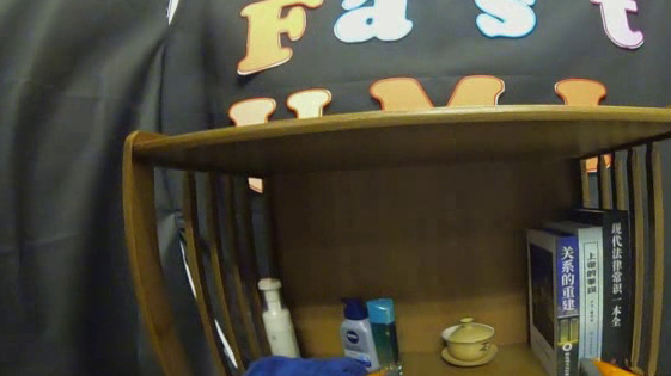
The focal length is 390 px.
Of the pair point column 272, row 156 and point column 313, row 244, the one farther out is point column 313, row 244.
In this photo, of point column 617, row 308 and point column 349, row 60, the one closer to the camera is point column 617, row 308.
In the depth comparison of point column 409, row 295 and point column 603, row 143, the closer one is point column 603, row 143.
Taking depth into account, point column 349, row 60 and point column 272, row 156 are 74.7 cm apart.
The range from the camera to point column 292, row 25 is 114.9 cm.
